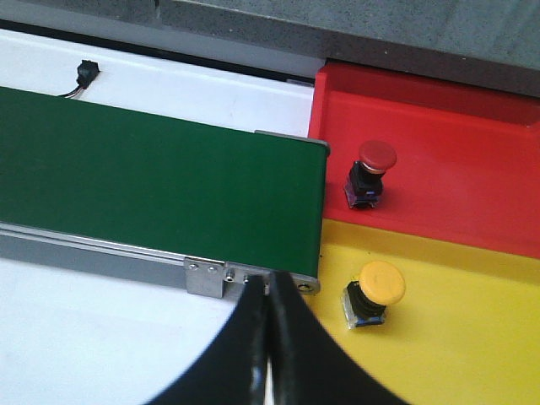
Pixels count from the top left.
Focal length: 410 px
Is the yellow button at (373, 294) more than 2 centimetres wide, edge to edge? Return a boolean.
true
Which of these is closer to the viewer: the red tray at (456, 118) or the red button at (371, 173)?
the red button
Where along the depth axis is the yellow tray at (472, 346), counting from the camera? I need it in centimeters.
38.6 centimetres
